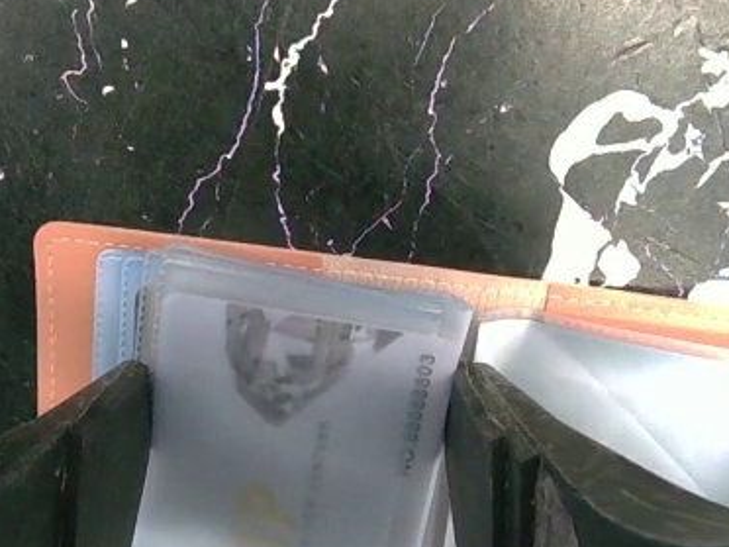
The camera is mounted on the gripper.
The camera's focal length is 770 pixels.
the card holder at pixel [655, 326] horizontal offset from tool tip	7 cm to the right
